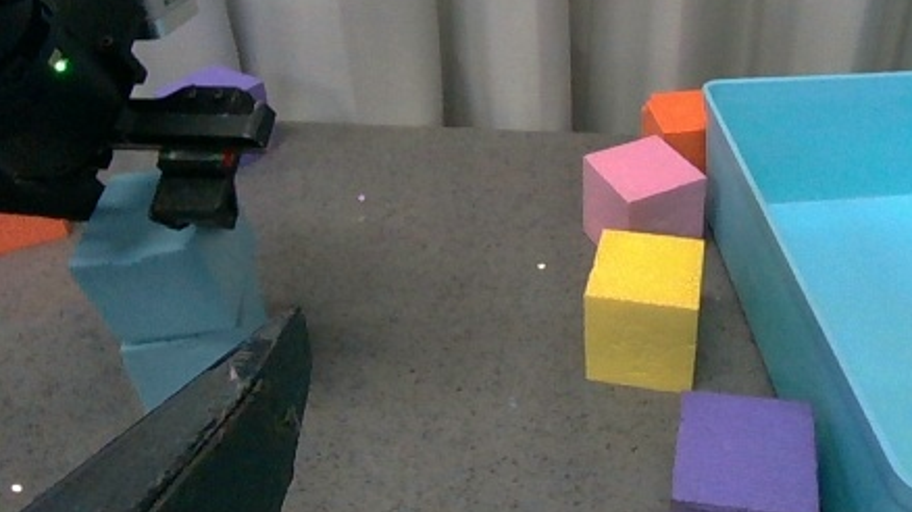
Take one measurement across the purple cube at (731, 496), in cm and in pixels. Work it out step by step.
Real size ≈ 5.6 cm
Edge pixels: (673, 492), (817, 504)
Apparent size = √((817 − 673)² + (504 − 492)²) = 144 px
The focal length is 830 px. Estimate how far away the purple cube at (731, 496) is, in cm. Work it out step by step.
Depth = focal length × real size ÷ apparent size = 830 × 5.6 ÷ 144 = 32.3 cm
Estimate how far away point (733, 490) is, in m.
0.328
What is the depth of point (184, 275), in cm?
37.7
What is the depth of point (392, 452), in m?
0.416
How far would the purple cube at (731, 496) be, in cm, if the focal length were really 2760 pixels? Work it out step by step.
Depth = focal length × real size ÷ apparent size = 2760 × 5.6 ÷ 144 = 107.3 cm
